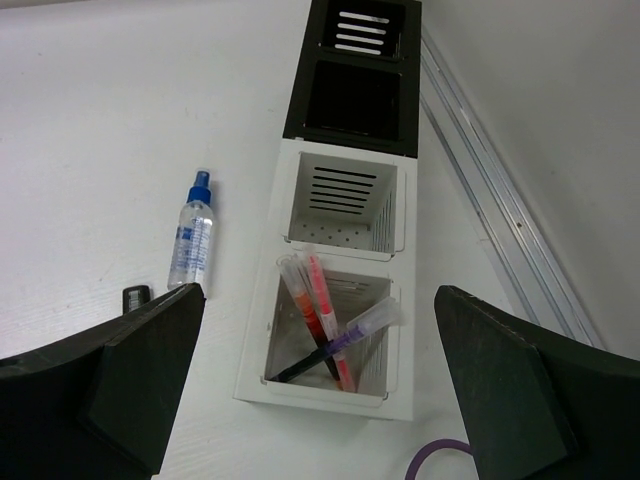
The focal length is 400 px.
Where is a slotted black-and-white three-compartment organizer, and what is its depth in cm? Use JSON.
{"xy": [345, 189], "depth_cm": 33.8}
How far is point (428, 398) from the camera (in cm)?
35.3
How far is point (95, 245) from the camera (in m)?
0.388
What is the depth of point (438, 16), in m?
0.585
